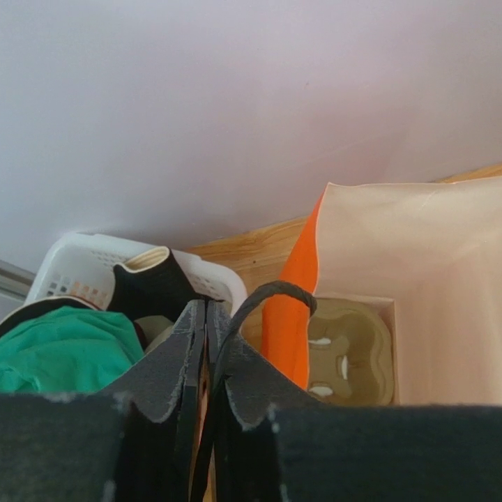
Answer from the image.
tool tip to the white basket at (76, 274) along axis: 24.6 centimetres
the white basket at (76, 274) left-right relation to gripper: left
